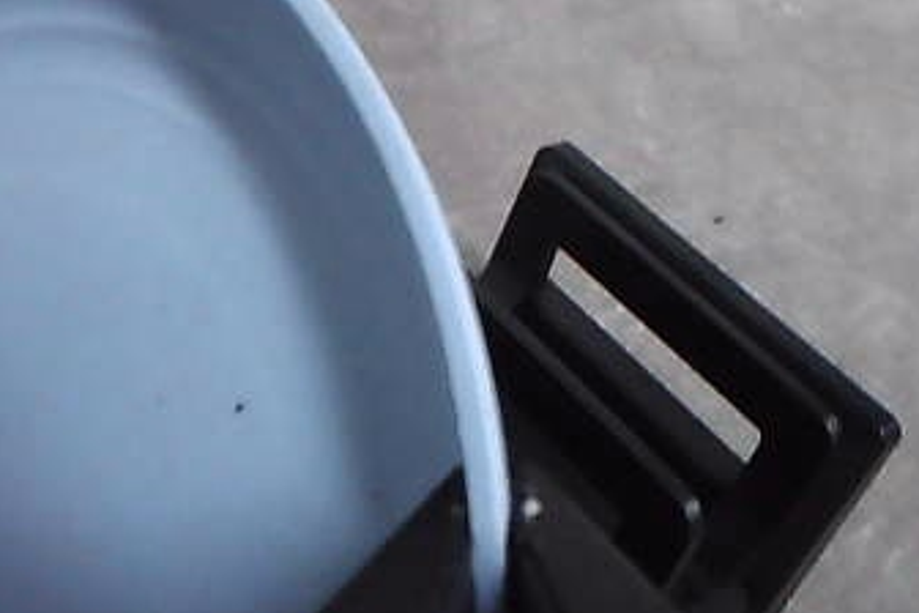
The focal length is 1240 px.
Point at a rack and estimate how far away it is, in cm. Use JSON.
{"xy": [707, 428], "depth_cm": 31.3}
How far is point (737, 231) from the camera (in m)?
0.468
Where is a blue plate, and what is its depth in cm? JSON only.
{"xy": [9, 370], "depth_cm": 16.8}
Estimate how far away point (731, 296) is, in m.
0.299
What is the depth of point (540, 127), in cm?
48.8
